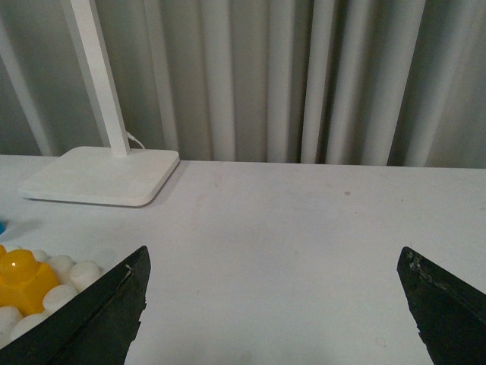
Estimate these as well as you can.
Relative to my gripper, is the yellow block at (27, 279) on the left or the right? left
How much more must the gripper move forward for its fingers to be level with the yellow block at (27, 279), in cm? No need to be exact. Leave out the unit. 11
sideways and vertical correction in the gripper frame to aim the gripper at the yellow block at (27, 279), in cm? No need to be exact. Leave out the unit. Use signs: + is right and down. -20, 13
